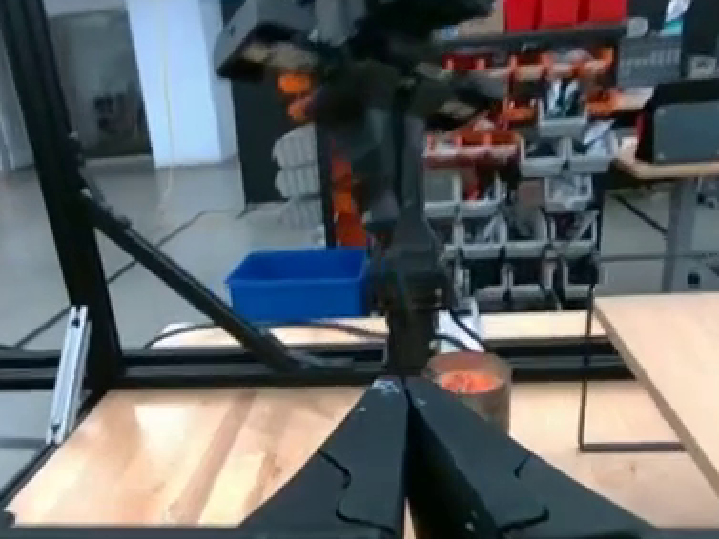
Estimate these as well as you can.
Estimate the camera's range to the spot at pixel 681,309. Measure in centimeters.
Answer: 47.1
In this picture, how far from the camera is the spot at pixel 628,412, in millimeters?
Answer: 606
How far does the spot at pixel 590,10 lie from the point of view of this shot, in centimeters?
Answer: 206.9
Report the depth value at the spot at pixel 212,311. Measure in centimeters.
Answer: 67.9
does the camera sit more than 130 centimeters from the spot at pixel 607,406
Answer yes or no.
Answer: No
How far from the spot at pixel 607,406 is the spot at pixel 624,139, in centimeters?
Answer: 208.7
